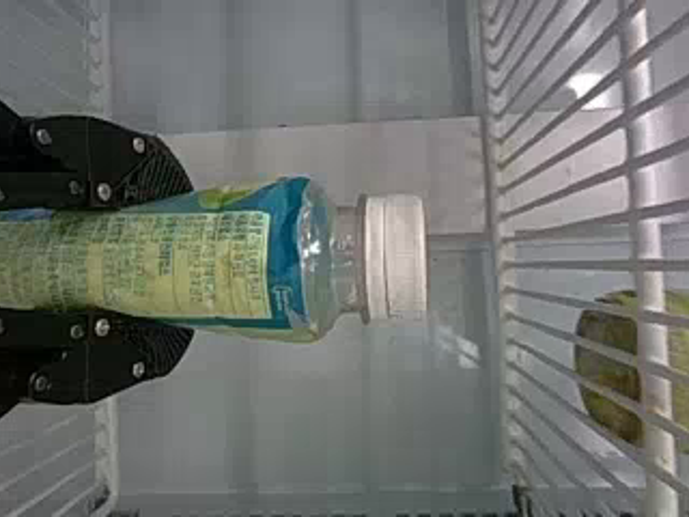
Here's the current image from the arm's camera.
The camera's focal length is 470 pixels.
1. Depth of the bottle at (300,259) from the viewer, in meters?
0.132
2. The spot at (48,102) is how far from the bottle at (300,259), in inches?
12.2
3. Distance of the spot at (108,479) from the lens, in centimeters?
32.1
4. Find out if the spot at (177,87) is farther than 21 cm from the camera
yes
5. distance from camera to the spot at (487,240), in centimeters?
33.6
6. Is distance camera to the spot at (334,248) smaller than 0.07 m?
no
